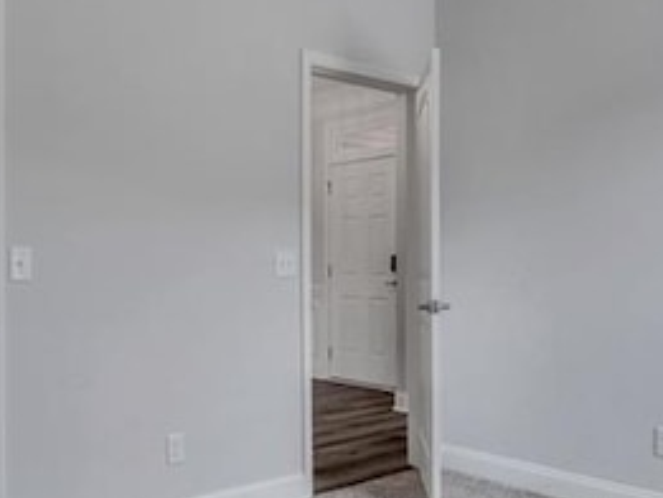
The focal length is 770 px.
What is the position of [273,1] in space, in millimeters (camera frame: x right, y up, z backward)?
(-272, 1116, -3478)

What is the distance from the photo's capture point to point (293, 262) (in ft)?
11.8

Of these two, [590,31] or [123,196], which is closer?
[123,196]

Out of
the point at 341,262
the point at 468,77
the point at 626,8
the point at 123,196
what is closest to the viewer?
the point at 123,196

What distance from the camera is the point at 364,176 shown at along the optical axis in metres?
6.73

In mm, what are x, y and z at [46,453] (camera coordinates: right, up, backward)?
(-1034, -741, -2706)

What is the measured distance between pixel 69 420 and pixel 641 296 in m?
2.42

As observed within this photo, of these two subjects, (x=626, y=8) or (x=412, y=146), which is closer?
(x=626, y=8)

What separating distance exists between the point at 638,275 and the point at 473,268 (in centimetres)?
87

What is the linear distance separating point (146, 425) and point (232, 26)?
1.72 meters

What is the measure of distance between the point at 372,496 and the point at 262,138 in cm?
175

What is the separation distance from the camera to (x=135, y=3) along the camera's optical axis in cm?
299

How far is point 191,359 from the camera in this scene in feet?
10.4

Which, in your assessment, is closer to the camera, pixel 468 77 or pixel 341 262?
pixel 468 77

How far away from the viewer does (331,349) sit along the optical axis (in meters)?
6.96

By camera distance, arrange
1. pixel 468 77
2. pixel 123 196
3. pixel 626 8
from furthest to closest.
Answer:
pixel 468 77
pixel 626 8
pixel 123 196

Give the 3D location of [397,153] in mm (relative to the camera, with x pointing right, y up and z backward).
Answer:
(525, 776, -6345)

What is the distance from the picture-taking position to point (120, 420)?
292 centimetres

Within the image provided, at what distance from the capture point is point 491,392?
3.95 m

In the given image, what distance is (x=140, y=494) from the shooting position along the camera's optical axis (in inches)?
117

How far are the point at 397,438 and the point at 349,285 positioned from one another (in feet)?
7.30

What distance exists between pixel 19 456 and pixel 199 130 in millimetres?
1459

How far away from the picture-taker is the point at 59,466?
2738 mm
